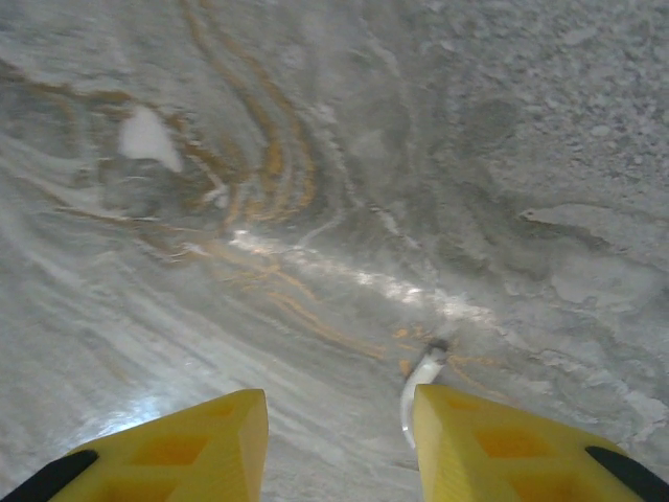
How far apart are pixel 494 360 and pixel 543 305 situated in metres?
0.023

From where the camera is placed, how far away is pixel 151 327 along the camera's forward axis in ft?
0.529

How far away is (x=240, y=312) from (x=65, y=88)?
3.52 inches

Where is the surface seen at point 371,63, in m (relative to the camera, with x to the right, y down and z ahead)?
(0.009, -0.045, 0.097)

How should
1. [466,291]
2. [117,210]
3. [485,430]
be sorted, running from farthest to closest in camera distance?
[117,210] > [466,291] > [485,430]

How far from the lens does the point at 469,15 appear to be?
8.7 centimetres

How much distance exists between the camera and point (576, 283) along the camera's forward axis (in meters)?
0.106

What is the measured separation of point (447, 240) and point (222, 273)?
0.075 m

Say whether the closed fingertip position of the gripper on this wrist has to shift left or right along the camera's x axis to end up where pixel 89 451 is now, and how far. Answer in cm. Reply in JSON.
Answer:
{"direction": "left", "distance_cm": 4.1}

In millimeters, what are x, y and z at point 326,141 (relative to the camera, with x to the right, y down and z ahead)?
(-2, -29, 108)

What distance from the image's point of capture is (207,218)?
130 millimetres

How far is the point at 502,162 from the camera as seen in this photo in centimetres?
9.8

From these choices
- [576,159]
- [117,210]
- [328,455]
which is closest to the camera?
[576,159]

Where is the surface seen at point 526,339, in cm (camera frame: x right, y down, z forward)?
(5.5, 2.5, 11.6)

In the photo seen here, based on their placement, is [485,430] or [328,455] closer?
[485,430]

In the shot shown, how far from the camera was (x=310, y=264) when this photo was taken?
0.126m

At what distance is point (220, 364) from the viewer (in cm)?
15.9

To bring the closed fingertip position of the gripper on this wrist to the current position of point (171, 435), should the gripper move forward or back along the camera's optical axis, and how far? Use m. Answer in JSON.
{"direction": "back", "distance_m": 0.023}

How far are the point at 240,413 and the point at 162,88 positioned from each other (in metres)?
0.092

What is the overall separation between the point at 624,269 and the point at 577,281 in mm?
11

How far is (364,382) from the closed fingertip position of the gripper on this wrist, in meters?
0.050

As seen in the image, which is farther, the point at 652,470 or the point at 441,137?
the point at 652,470

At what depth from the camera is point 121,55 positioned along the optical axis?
0.375 ft

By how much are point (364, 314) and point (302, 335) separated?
0.082 feet

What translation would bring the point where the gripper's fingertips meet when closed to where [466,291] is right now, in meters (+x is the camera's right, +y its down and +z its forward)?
(0.036, -0.024, 0.022)

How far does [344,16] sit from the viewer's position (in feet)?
0.309
